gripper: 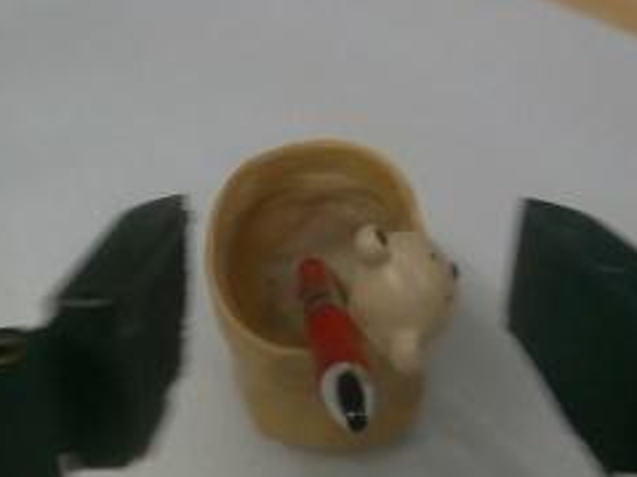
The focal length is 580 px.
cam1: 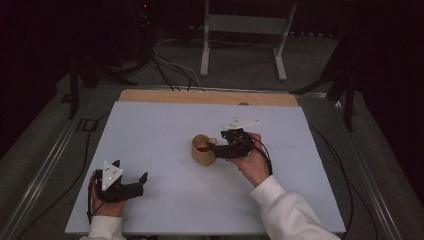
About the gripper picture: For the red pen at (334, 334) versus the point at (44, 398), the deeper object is the red pen at (334, 334).
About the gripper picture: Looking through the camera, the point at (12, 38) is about 36.3 centimeters away.
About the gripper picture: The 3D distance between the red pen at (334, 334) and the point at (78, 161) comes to 22.2 centimeters.
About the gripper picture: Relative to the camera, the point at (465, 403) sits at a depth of 22.5 centimeters.
